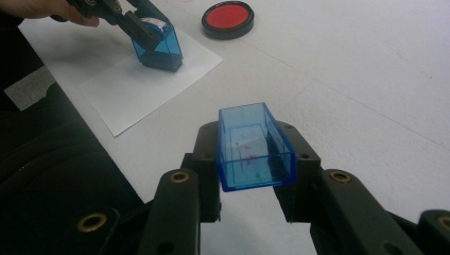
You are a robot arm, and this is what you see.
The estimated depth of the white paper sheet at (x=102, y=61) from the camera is 30 cm.
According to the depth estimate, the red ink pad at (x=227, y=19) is 30 cm from the camera.
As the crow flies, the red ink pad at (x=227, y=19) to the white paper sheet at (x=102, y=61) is 17 cm.
